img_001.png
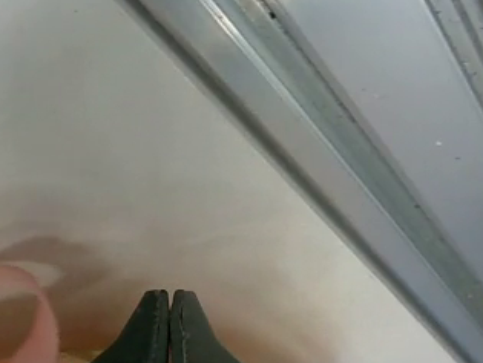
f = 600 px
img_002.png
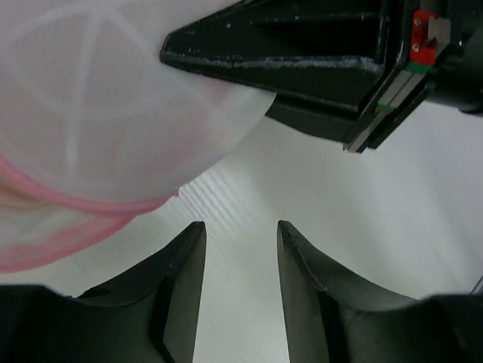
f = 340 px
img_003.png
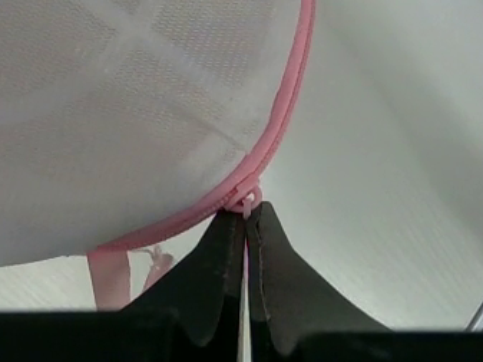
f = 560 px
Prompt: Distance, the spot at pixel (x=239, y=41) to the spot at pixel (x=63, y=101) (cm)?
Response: Around 4.1 cm

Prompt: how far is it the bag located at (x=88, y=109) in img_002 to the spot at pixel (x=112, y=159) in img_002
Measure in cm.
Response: Around 2.1 cm

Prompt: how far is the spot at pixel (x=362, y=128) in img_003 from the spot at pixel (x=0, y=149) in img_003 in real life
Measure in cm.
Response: Around 25.1 cm

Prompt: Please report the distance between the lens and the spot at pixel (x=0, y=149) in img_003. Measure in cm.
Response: Around 12.2 cm

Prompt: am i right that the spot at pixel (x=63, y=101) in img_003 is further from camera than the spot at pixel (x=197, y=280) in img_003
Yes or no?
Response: Yes

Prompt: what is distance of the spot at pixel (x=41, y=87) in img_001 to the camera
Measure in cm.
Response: Around 12.4 cm

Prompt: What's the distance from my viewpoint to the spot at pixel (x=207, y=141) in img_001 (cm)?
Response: Around 13.9 cm

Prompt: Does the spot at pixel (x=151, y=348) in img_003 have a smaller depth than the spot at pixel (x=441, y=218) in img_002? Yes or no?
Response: Yes

